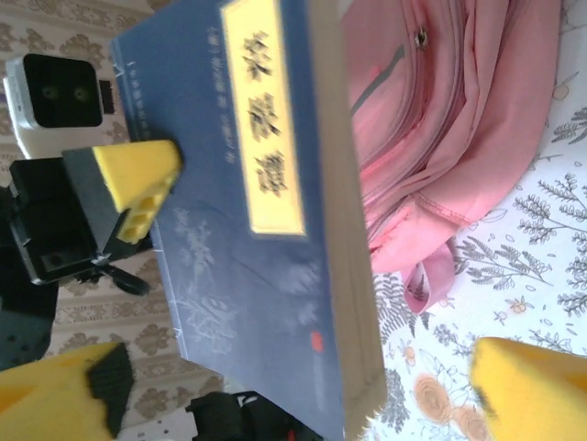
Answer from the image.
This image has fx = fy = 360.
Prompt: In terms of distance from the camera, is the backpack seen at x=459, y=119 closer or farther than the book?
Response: Farther.

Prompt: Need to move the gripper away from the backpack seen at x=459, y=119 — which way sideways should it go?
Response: Left.

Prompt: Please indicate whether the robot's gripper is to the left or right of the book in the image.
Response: Right.

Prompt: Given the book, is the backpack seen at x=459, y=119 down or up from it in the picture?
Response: Up.

